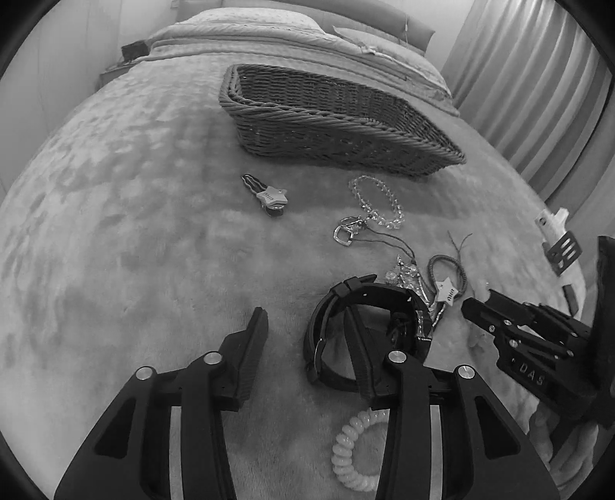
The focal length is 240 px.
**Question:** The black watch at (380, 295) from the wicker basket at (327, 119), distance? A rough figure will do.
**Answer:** 13 centimeters

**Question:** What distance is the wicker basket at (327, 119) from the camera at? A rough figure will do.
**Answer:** Its depth is about 16 centimeters.

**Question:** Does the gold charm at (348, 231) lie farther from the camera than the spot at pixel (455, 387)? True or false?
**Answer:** true

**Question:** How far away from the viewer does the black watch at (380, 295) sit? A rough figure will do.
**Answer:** Around 13 centimeters.

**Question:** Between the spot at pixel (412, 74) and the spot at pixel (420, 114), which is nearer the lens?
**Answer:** That would be the spot at pixel (420, 114).

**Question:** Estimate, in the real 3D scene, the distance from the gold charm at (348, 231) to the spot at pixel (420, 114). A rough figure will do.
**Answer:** About 27 centimeters.

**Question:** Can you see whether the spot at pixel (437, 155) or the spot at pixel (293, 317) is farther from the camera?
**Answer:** The spot at pixel (437, 155), it's more distant.

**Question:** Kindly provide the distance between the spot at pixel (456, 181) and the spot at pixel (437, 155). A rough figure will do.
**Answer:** Around 15 centimeters.

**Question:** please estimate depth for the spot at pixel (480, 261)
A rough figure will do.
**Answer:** 21 centimeters from the camera.

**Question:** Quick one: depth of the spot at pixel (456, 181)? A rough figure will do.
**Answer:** It's about 32 centimeters away.

